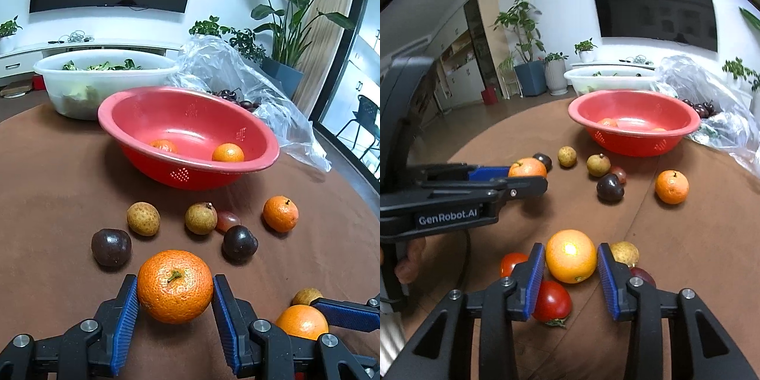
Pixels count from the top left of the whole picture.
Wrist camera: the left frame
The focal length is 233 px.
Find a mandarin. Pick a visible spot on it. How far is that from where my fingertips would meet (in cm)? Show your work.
Where the fingertips would meet: at (174, 282), depth ≈ 13.1 cm
Mandarin: at (175, 285), depth ≈ 10.4 cm
Ahead = object depth − fingertip depth = 10.4 − 13.1 = -2.7 cm
Right of the fingertips ≈ 0.1 cm
Down from the fingertips ≈ -0.6 cm
Straight-line distance = √(ahead² + right² + down²) = √((-2.7)² + 0.1² + (-0.6)²) = 2.8 cm
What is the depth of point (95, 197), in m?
0.203
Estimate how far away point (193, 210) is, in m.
0.184
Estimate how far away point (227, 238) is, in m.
0.180
